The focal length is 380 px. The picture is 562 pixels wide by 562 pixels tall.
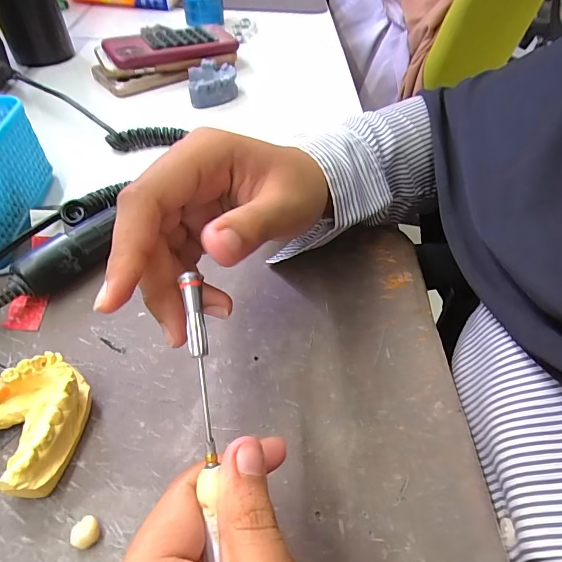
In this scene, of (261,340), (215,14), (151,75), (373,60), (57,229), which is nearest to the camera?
(261,340)

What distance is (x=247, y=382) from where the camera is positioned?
0.22 meters

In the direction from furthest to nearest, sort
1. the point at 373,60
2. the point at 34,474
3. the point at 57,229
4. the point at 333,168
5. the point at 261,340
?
the point at 373,60, the point at 57,229, the point at 261,340, the point at 333,168, the point at 34,474

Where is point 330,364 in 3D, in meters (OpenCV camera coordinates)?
(0.029, 0.049, 0.225)

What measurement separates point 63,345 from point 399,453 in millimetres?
198

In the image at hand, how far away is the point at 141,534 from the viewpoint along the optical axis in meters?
0.10

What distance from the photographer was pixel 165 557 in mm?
100

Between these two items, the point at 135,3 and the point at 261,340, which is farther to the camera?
the point at 135,3

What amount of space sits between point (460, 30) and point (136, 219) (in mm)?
785

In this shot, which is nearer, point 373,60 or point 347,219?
point 347,219

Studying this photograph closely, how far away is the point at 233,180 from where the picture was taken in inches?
6.55

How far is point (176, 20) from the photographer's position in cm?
61.9

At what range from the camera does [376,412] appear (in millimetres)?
208

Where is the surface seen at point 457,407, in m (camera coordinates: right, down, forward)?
(0.097, 0.070, 0.210)

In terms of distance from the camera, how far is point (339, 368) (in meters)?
0.22

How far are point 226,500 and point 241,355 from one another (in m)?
0.12

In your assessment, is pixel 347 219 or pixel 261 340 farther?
pixel 261 340

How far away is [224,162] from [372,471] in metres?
0.16

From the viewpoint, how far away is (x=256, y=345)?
23.0 cm

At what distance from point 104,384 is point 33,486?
0.06 m

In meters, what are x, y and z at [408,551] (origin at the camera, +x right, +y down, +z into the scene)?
(0.056, 0.119, 0.168)

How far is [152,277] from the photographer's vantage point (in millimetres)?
152

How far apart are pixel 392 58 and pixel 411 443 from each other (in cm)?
83.2
